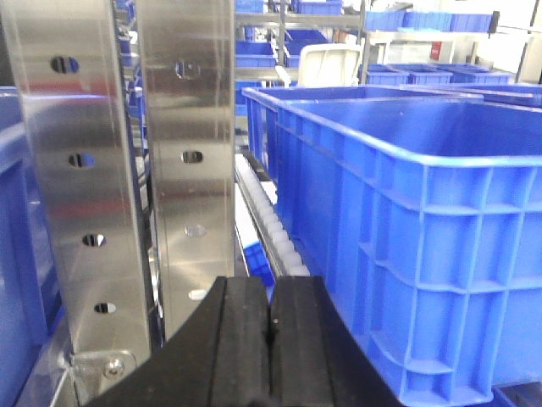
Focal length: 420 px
### Tell me the distance between the camera and the surface at [273, 351].
8.2 cm

### From the camera, how far is the blue bin at [423, 213]?
23.6 cm

### Checking: how far is the surface at [129, 182] from my camera right now?
22.3 cm

### Please estimate how far the surface at [388, 299] lies from the blue bin at [423, 213].
7.8 cm

### What depth does the camera see the surface at [187, 301] at?
26.2 cm

### The surface at [246, 342] and the surface at [221, 186]: which is further from the camera?
the surface at [221, 186]

